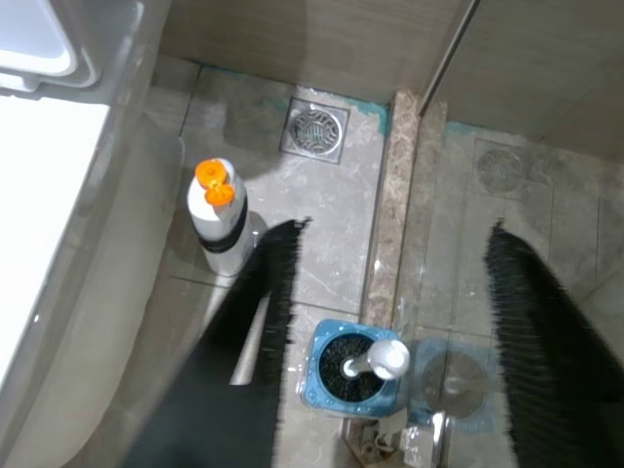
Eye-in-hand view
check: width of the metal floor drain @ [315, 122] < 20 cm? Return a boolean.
true
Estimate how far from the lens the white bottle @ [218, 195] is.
51.0 cm
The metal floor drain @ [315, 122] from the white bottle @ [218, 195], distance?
39.1 cm
